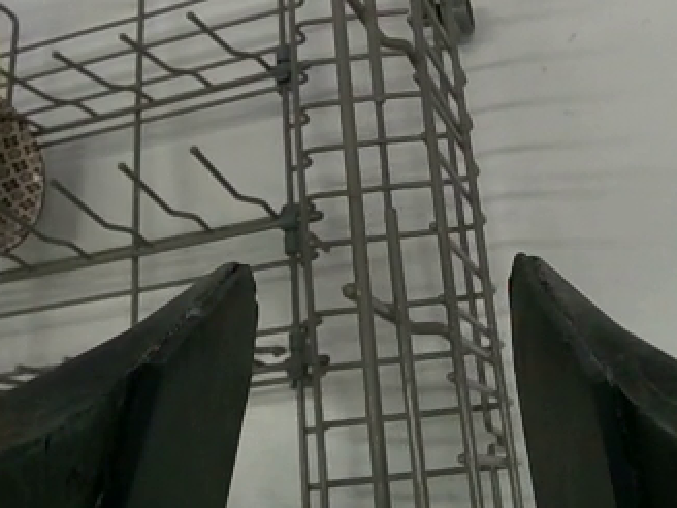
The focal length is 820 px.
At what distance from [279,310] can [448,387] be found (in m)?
0.110

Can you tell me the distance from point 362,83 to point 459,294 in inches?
6.13

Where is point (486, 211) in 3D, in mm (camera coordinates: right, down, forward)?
(88, -25, 479)

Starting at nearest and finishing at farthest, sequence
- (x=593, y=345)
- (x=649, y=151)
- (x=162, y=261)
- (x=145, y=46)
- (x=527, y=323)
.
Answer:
1. (x=593, y=345)
2. (x=527, y=323)
3. (x=649, y=151)
4. (x=162, y=261)
5. (x=145, y=46)

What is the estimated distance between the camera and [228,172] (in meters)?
0.530

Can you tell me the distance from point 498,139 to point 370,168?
0.262ft

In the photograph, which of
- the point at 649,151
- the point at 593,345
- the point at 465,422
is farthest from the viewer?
the point at 649,151

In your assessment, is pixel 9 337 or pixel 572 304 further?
pixel 9 337

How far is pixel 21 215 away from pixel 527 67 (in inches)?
13.54

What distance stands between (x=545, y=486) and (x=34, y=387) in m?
0.065

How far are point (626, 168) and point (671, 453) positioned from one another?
419 millimetres

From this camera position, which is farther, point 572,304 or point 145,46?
point 145,46

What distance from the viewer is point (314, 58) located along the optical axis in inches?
19.71

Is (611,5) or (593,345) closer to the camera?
(593,345)

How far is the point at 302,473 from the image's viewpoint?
46.1 cm

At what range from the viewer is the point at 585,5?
48.6cm

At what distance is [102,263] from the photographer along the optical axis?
540 mm

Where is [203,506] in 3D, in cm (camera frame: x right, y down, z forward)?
(-1.7, 3.3, 11.3)

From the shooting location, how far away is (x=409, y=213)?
477 mm

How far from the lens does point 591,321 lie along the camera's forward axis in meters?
0.109

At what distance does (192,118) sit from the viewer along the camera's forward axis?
54.9 centimetres

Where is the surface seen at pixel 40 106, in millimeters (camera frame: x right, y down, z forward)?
(-214, -107, 600)

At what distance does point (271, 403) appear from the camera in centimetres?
48.2
